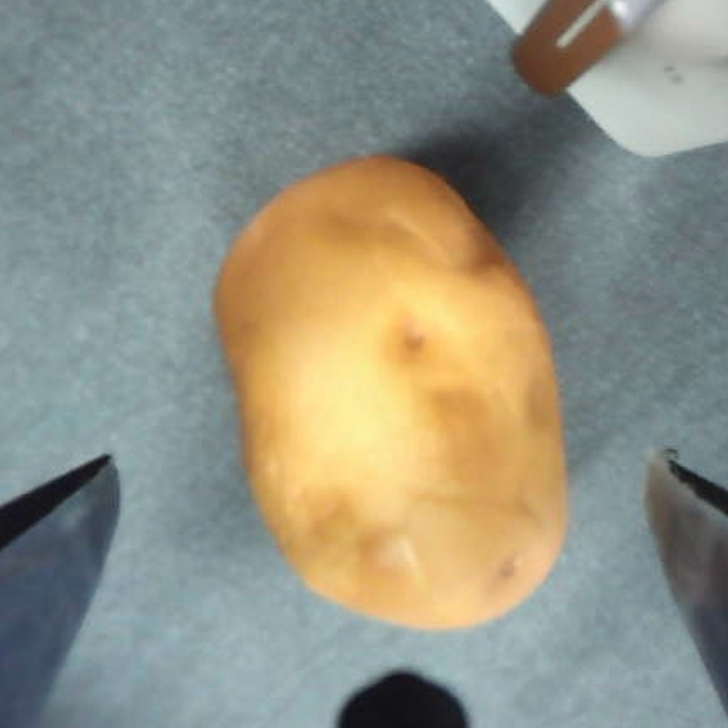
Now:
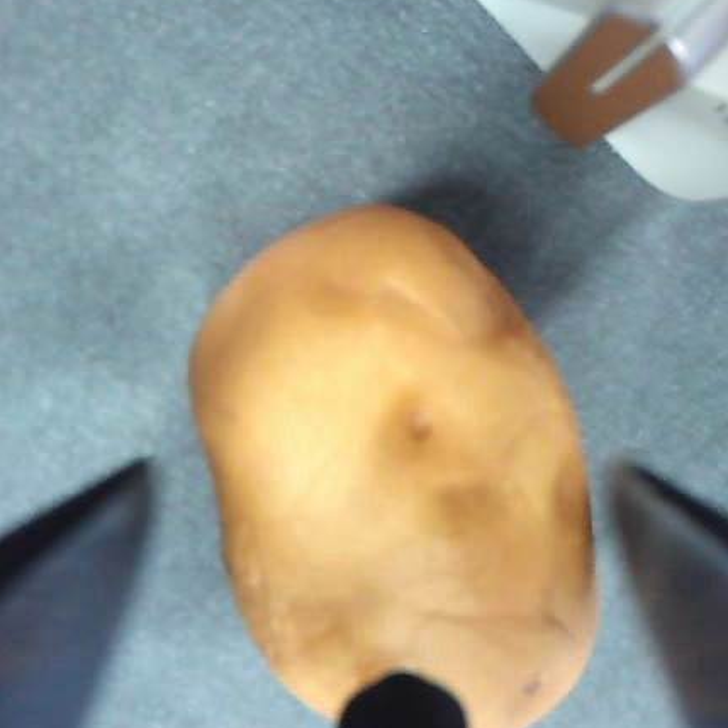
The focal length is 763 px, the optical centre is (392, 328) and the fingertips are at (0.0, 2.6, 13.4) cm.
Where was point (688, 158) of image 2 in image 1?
[645, 115]
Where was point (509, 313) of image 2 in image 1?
[492, 246]
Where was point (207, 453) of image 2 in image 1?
[229, 370]
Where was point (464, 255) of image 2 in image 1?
[454, 199]
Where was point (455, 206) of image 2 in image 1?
[447, 165]
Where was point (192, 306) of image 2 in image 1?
[212, 251]
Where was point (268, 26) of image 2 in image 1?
[283, 2]
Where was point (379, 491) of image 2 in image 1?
[381, 390]
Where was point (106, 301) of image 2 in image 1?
[135, 244]
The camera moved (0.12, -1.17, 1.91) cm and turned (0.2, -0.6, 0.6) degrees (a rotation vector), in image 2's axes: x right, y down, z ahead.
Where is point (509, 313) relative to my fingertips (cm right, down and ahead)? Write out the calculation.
In image 1: (492, 246)
Lens distortion: small
With the camera's turn undone = (492, 246) rotated by (-0.2, 0.6, -0.6) degrees = (499, 247)
Parallax in y = 247 - 313 = -66 px
Pixels from centre = 247 - 328 = -81 px
Depth = (focal length * move down - pixels from centre * move ahead) / parallax = (763 * (-1.17) - (-81) * 1.91) / (-66) = (-892.71 - (-154.71)) / (-66) = -738 / (-66) = 11.2 cm
Right of the camera = (x - centre x) * depth / focal length = (509 - 392) * 11.2 / 763 = 1.7 cm
Down from the camera = (y - centre y) * depth / focal length = (313 - 328) * 11.2 / 763 = -0.2 cm
From the fingertips = (right, down, depth) - fingertips = (1.7, -0.2, 11.2) - (0.0, 2.6, 13.4) = (1.7, -2.8, -2.2) cm
Between the fingers? no
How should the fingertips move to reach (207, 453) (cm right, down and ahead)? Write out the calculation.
In image 1: (229, 370)
Lens distortion: small
With the camera's turn undone = (229, 370) rotated by (-0.2, 0.6, -0.6) degrees = (238, 374)
Parallax in y = 374 - 453 = -79 px
Pixels from centre = 374 - 328 = 46 px
Depth = (focal length * move down - pixels from centre * move ahead) / parallax = (763 * (-1.17) - 46 * 1.91) / (-79) = (-892.71 - 87.86) / (-79) = -980.57 / (-79) = 12.4 cm
Right of the camera = (x - centre x) * depth / focal length = (207 - 392) * 12.4 / 763 = -3.0 cm
Down from the camera = (y - centre y) * depth / focal length = (453 - 328) * 12.4 / 763 = 2.0 cm
From the fingertips = (right, down, depth) - fingertips = (-3.0, 2.0, 12.4) - (0.0, 2.6, 13.4) = (-3.0, -0.6, -1.0) cm
Between the fingers? maybe
